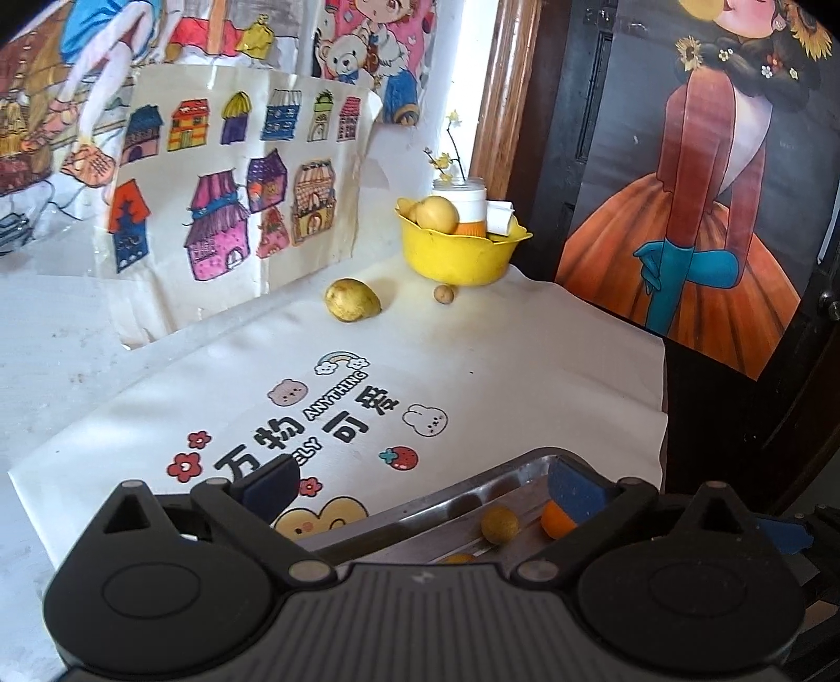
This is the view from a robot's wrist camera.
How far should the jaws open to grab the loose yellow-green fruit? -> 6.2 cm
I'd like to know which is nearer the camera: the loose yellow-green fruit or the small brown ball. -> the loose yellow-green fruit
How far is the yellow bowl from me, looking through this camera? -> 53.7 cm
